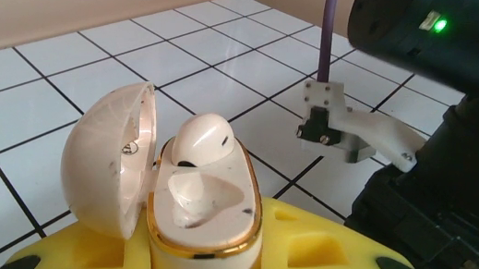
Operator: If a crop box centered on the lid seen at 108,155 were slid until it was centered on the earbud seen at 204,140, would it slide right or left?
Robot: right
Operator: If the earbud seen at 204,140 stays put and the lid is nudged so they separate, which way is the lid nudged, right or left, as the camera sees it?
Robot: left
